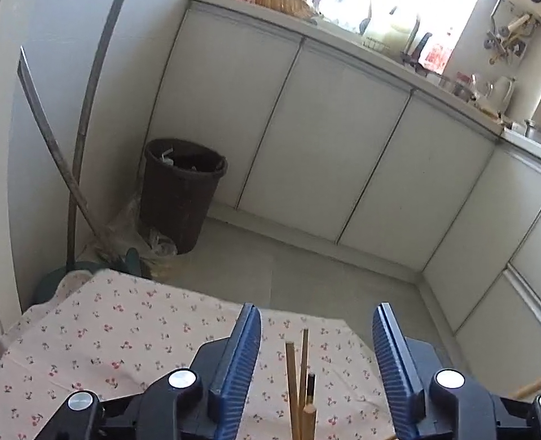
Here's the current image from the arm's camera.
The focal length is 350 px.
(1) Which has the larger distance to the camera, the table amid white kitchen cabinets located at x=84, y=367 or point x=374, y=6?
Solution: Point x=374, y=6
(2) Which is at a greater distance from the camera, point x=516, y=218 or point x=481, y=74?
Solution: Point x=481, y=74
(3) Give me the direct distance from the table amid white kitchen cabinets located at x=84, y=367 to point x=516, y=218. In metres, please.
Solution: 1.16 meters
